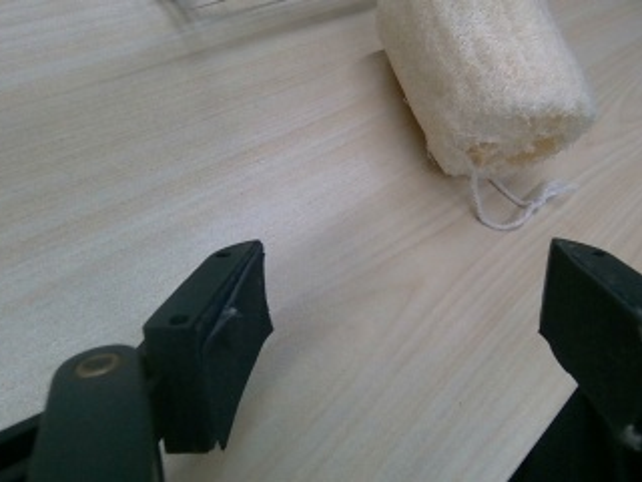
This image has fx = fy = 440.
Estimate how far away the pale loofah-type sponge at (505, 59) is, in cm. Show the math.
Actual span ≈ 5.7 cm
Edges: (410, 102), (560, 35)
Span in the image = √((560 − 410)² + (102 − 35)²) = 164 px
Depth = focal length × actual span / span in the image = 440 × 5.7 / 164 = 15.3 cm
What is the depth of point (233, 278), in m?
0.081
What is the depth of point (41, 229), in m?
0.125
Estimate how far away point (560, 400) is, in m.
0.165
